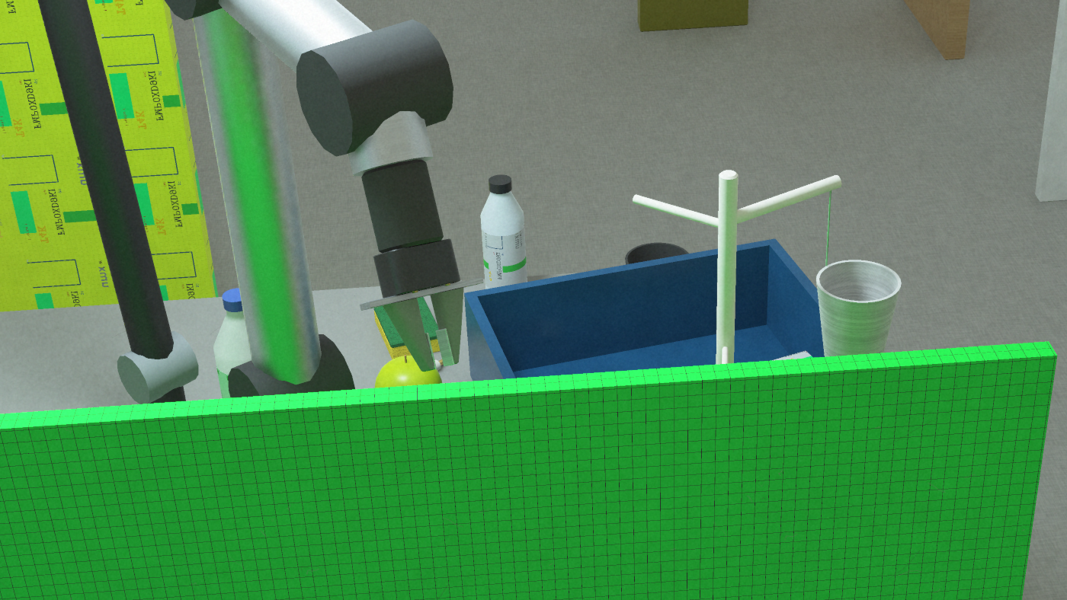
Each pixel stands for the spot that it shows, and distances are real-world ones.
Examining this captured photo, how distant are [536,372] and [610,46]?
3200 millimetres

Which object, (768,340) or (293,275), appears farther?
(768,340)

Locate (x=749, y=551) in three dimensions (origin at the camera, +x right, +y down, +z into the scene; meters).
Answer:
(0.174, 0.203, 1.323)

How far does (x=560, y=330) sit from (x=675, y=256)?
169 millimetres

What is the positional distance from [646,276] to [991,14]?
3544 millimetres

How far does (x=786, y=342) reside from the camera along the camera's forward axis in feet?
6.676

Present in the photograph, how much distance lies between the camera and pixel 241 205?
157.7 cm

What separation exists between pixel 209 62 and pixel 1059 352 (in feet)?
8.211

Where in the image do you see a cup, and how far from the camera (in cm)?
[856, 317], 157.3 cm

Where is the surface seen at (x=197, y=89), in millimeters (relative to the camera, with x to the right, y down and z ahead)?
(-1017, -637, 4953)

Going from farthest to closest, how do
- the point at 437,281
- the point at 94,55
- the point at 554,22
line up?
the point at 554,22, the point at 94,55, the point at 437,281

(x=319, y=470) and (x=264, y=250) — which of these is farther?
(x=264, y=250)

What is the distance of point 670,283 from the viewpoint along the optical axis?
6.645 feet

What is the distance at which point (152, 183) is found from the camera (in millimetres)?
3230

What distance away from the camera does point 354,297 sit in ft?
7.243

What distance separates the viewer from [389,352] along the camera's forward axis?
207.6cm

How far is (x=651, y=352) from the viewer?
205.4cm

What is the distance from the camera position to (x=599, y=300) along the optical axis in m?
2.010
